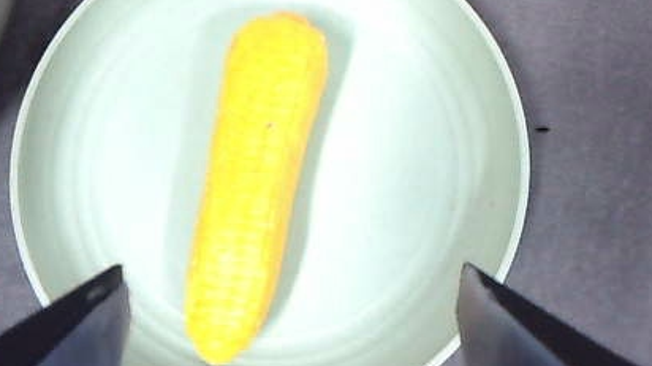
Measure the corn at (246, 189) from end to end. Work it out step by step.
Physical size ≈ 13.4 cm
Edge pixels: (206, 362), (289, 13)
Apparent size = √((289 - 206)² + (362 - 13)²) = 359 px
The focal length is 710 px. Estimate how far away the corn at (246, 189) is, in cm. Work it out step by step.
Depth = focal length × physical size / apparent size = 710 × 13.4 / 359 = 26.5 cm
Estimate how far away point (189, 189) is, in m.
0.297
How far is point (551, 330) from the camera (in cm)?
10.0
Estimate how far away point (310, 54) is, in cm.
27.0
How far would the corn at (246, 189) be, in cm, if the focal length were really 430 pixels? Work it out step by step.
Depth = focal length × physical size / apparent size = 430 × 13.4 / 359 = 16.1 cm
